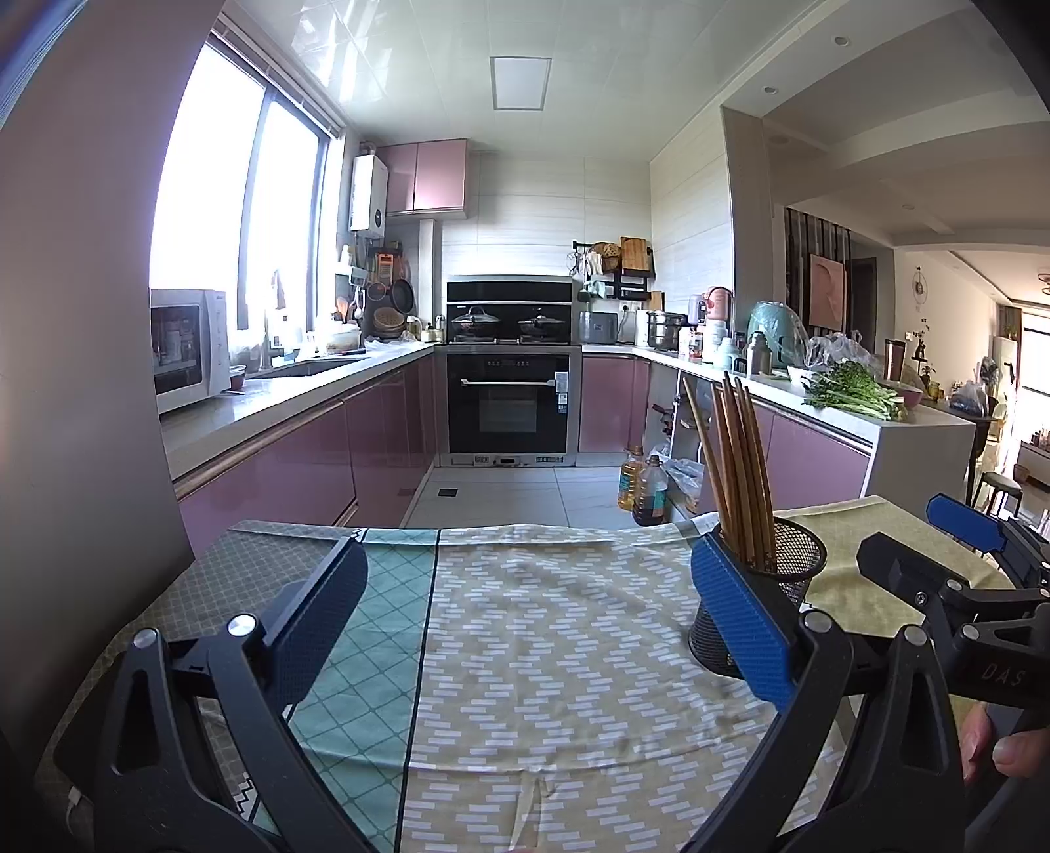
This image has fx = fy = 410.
How wide does the built-in oven located at (x=507, y=407) measure?
=> approx. 0.83 metres
Give the depth of the cloth-covered table located at (x=525, y=657) relative to the camera.
=> approx. 0.26 metres
